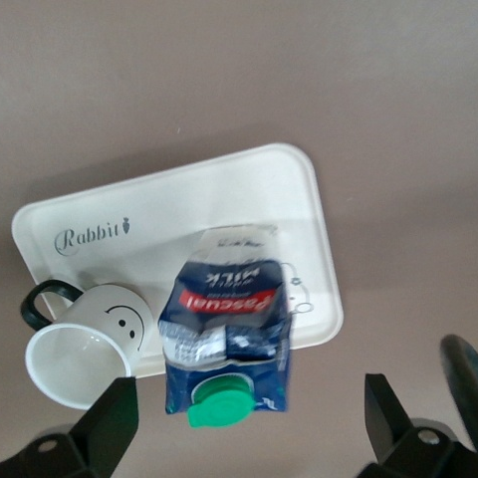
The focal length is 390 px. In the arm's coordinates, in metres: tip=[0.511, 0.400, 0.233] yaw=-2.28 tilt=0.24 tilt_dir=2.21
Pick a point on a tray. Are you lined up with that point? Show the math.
Tray: pixel (254, 189)
Spot straight below the gripper: (274, 221)
Error right in the image ≈ -0.019 m
Error up in the image ≈ 0.031 m
Image right, in the arm's axes = (cos(yaw), sin(yaw)) = (cos(-2.28), sin(-2.28)) = (-0.651, -0.759)
Image up, in the arm's axes = (-sin(yaw), cos(yaw)) = (0.759, -0.651)
Move = error right · image right + error up · image up = -0.019 · (-0.651, -0.759) + 0.031 · (0.759, -0.651) = (0.036, -0.006) m
Target = tip + move = (0.511, 0.400) + (0.036, -0.006) = (0.547, 0.394) m
Length of the move = √(0.036² + (-0.006)²) = 0.036 m
Lined up (within 0.02 m)? 0.036 ≥ 0.02, so no
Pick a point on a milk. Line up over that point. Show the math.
Milk: pixel (226, 334)
Spot straight below the gripper: (274, 221)
Error right in the image ≈ -0.020 m
Error up in the image ≈ -0.012 m
Image right, in the arm's axes = (cos(yaw), sin(yaw)) = (cos(-2.28), sin(-2.28)) = (-0.651, -0.759)
Image up, in the arm's axes = (-sin(yaw), cos(yaw)) = (0.759, -0.651)
Move = error right · image right + error up · image up = -0.020 · (-0.651, -0.759) + (-0.012) · (0.759, -0.651) = (0.004, 0.023) m
Target = tip + move = (0.511, 0.400) + (0.004, 0.023) = (0.515, 0.423) m
Length of the move = √(0.004² + 0.023²) = 0.023 m
Lined up before the move (within 0.02 m)? 0.023 ≥ 0.02, so no
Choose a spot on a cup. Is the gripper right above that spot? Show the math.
Cup: pixel (85, 344)
Spot straight below the gripper: (274, 221)
Error right in the image ≈ -0.193 m
Error up in the image ≈ -0.119 m
Image right, in the arm's axes = (cos(yaw), sin(yaw)) = (cos(-2.28), sin(-2.28)) = (-0.651, -0.759)
Image up, in the arm's axes = (-sin(yaw), cos(yaw)) = (0.759, -0.651)
Move = error right · image right + error up · image up = -0.193 · (-0.651, -0.759) + (-0.119) · (0.759, -0.651) = (0.035, 0.224) m
Target = tip + move = (0.511, 0.400) + (0.035, 0.224) = (0.546, 0.624) m
Length of the move = √(0.035² + 0.224²) = 0.227 m
Lined up (within 0.02 m)? 0.227 ≥ 0.02, so no
